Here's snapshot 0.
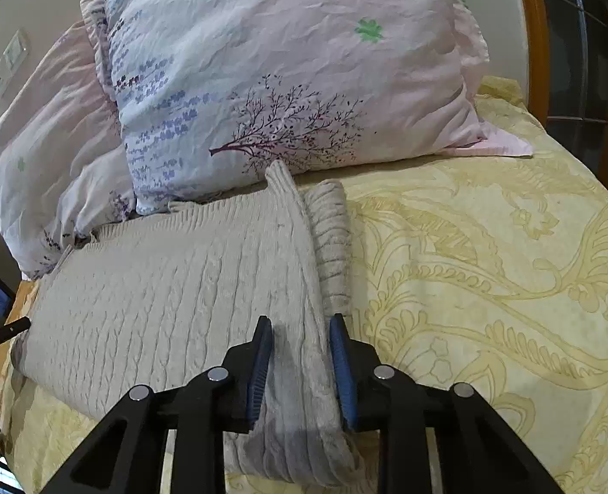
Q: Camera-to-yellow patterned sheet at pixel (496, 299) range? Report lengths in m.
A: about 0.125 m
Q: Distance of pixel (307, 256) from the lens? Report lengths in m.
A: about 0.151 m
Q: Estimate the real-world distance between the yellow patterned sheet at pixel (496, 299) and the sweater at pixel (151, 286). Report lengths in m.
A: about 0.239 m
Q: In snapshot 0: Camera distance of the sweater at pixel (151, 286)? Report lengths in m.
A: about 0.180 m
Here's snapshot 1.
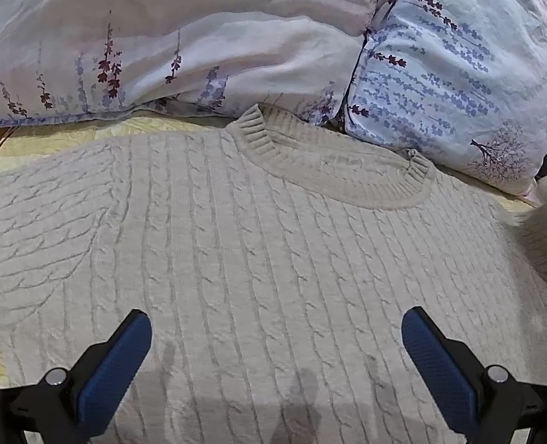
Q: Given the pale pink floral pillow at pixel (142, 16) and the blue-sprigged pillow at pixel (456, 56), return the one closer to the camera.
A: the pale pink floral pillow
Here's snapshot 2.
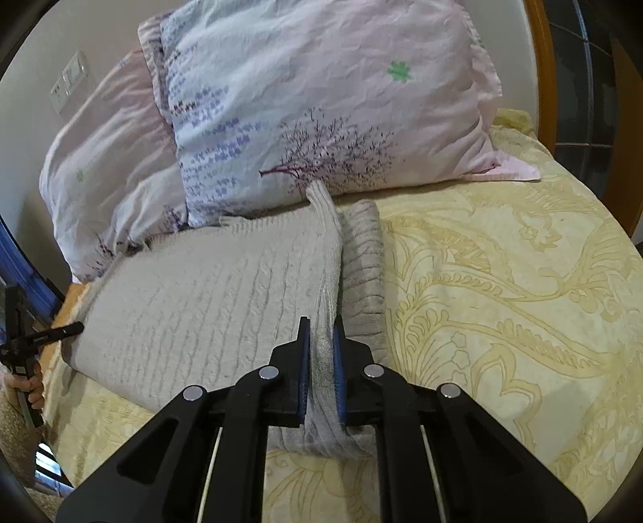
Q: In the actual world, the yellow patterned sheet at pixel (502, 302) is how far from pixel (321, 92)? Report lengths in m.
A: about 0.230 m
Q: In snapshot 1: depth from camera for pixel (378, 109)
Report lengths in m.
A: about 0.277 m
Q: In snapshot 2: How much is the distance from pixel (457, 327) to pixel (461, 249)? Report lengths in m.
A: about 0.071 m
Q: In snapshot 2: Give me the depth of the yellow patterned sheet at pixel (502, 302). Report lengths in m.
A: about 0.137 m
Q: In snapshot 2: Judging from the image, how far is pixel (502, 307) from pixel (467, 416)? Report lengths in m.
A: about 0.114 m
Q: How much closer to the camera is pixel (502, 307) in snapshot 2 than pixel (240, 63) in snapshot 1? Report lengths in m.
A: 0.088 m
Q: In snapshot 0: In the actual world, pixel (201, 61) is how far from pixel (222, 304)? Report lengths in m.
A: about 0.203 m
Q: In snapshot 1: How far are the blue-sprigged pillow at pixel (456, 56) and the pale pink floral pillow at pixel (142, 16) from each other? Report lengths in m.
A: about 0.300 m
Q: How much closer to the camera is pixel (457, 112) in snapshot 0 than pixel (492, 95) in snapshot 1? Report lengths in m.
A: 0.051 m
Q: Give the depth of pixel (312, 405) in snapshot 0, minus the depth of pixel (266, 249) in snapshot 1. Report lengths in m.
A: -0.097 m
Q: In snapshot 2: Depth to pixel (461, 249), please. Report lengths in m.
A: about 0.180 m
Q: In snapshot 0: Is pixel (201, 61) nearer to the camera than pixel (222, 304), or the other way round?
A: pixel (222, 304)
